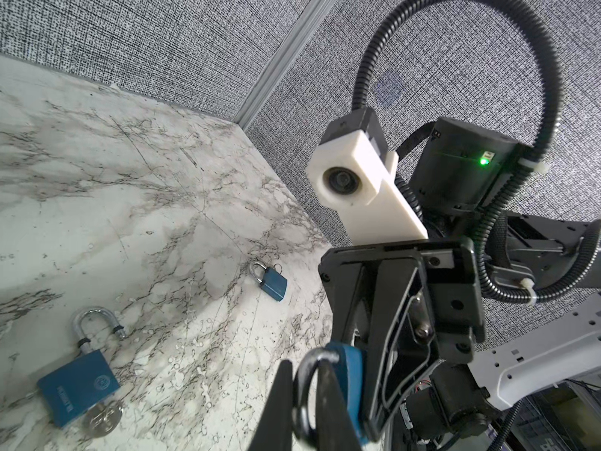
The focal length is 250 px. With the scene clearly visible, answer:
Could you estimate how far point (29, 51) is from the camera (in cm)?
37.2

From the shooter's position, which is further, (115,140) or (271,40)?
(271,40)

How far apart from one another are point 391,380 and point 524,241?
204 millimetres

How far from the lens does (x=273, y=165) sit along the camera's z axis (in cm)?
81.0

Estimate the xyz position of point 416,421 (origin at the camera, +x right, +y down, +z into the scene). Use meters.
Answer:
(0.193, 0.307, 0.413)

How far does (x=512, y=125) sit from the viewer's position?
0.563 m

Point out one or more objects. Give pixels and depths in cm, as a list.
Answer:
- key (110, 418): 18.4 cm

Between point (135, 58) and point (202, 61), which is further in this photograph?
point (202, 61)

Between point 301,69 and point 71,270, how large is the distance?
2.300ft

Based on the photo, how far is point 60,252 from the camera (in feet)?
0.774

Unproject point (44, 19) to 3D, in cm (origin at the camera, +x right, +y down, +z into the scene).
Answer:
(-35.9, -26.9, 36.4)

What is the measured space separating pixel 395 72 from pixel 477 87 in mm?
187

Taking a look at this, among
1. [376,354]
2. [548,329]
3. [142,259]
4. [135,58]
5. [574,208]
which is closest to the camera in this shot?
[376,354]

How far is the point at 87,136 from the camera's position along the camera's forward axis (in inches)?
13.48

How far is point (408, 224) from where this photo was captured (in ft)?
0.510

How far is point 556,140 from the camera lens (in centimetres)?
53.8

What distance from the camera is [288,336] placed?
37.0 centimetres

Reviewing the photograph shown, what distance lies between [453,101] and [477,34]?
0.129 meters
